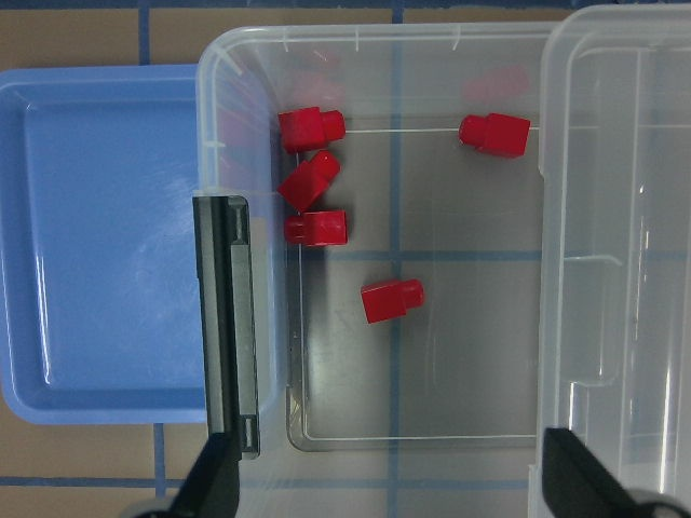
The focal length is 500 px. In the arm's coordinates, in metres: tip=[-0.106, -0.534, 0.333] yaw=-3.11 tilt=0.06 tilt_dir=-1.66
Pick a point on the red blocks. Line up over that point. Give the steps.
Red blocks: at (391, 299)
Where the gripper would land: (362, 305)
Offset right in the image ≈ 0.025 m
Offset up in the image ≈ 0.005 m
Image right, in the arm's axes = (cos(yaw), sin(yaw)) = (cos(-3.11), sin(-3.11)) = (-1.000, -0.032)
Image up, in the arm's axes = (-sin(yaw), cos(yaw)) = (0.032, -1.000)
Move = offset right × image right + offset up × image up = 0.025 × (-1.000, -0.032) + 0.005 × (0.032, -1.000) = (-0.025, -0.006) m
Goal = tip + move = (-0.106, -0.534) + (-0.025, -0.006) = (-0.131, -0.540) m
Length of the move = √((-0.025)² + (-0.006)²) = 0.026 m
Lined up already (within 0.02 m)? 0.026 ≥ 0.02, so no
